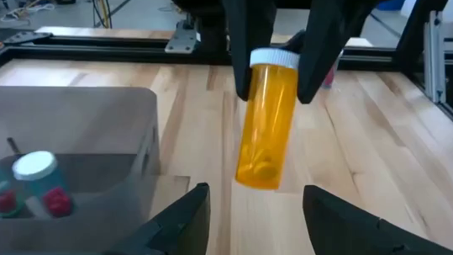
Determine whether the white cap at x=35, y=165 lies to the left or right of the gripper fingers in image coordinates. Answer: left
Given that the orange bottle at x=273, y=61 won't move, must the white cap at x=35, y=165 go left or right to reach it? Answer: right
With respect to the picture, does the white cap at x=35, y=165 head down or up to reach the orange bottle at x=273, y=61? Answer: up
